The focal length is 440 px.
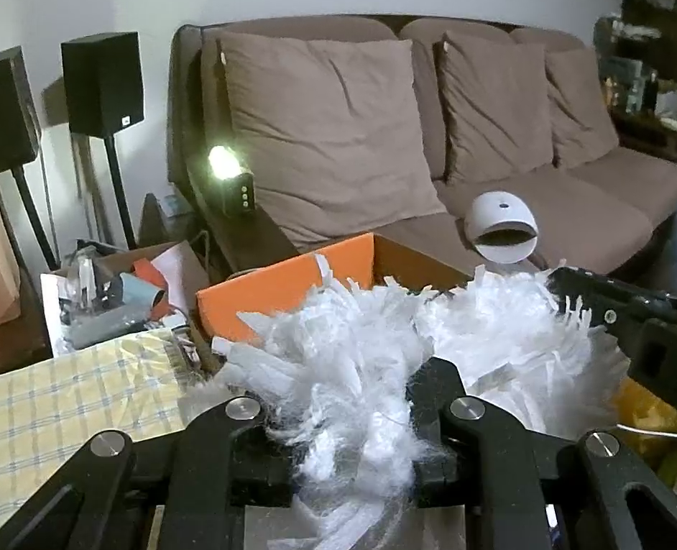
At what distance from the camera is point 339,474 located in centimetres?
8.6

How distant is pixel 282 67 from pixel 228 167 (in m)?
0.364

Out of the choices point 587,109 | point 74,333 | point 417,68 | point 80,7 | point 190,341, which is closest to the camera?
point 190,341

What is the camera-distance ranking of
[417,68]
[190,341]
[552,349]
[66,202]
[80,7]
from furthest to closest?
[417,68]
[66,202]
[80,7]
[190,341]
[552,349]

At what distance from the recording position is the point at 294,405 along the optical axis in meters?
0.095

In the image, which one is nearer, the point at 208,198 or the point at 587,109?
the point at 208,198

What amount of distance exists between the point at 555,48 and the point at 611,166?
53.0 centimetres

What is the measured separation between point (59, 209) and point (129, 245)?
0.237m

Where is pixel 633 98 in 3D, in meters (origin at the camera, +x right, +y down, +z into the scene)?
(1.545, -0.868, 1.801)

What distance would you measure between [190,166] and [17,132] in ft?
1.512

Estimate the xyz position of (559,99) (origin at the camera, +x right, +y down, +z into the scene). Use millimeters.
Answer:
(848, -647, 1445)

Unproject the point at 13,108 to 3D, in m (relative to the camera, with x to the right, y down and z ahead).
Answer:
(-0.624, -0.287, 0.630)

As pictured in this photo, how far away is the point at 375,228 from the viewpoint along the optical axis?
1057 mm

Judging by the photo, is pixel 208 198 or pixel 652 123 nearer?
pixel 208 198

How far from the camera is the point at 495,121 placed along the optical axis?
1.290 metres

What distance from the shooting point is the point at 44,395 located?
15.39 inches

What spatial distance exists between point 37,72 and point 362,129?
2.830 feet

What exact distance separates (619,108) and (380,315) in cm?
227.2

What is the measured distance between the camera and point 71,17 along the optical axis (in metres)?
0.822

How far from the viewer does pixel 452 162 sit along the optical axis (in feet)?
4.227

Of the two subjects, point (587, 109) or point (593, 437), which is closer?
point (593, 437)

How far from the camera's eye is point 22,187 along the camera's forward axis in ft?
2.576

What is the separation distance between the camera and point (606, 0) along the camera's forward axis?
1.939 metres
